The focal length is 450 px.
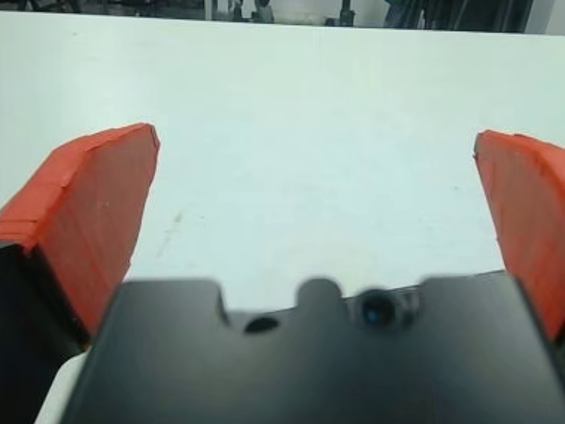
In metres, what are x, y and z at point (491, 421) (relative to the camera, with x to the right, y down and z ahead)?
(0.021, 0.021, 0.045)

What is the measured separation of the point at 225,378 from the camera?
0.166ft

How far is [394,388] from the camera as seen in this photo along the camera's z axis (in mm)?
48

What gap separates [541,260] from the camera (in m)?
0.089

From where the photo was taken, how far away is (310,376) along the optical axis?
0.050m

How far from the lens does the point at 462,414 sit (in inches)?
1.79

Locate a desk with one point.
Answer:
(348,103)

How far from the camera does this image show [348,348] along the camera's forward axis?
5.2 cm

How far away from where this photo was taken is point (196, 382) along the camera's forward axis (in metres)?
0.051

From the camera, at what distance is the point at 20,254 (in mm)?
77
